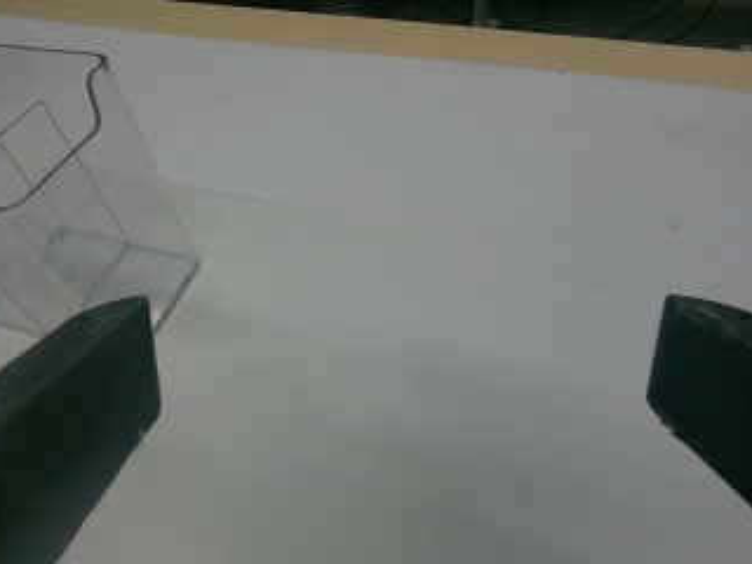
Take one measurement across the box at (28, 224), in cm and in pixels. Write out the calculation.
Physical span ≈ 11.3 cm
Edge pixels: (28, 48), (28, 332)
Span in pixels = 332 − 48 = 284 px
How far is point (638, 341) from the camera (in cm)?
19.7
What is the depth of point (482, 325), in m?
0.208
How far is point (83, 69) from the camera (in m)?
0.168
